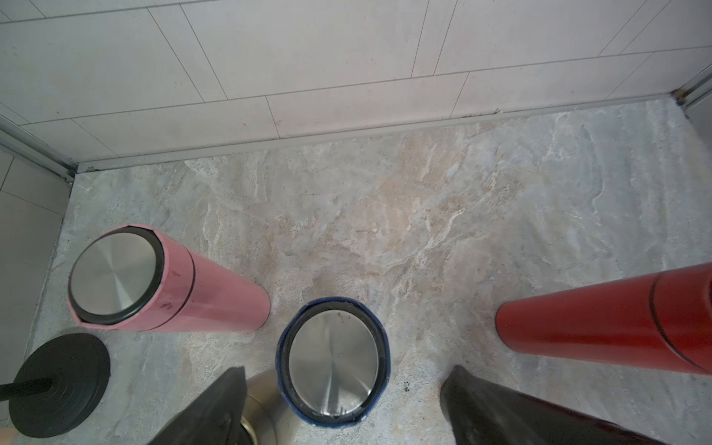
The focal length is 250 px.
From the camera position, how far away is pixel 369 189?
0.42 m

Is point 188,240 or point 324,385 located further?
point 188,240

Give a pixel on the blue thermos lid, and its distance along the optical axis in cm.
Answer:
(333, 358), 13.5 cm

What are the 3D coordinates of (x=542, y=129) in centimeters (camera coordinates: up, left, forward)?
(17.6, -35.7, 45.0)

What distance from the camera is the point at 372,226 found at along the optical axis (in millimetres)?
396

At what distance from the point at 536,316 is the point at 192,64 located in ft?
1.71

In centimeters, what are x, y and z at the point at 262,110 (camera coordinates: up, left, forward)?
(19.4, 14.0, 41.9)

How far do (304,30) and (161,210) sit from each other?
33.7cm

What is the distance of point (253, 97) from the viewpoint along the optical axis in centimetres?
39.5

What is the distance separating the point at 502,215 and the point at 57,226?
73.3cm

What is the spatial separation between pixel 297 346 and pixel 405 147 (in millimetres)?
390

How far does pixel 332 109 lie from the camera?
43.5cm

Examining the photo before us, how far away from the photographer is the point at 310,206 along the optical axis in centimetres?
40.9

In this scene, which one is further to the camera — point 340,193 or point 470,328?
point 340,193

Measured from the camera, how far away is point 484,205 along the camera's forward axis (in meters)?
0.40

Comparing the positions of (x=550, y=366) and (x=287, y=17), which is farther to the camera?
(x=550, y=366)

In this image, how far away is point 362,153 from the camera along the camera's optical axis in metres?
0.44

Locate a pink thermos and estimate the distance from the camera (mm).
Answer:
[169, 286], 159 mm

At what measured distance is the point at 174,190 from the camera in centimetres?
42.2
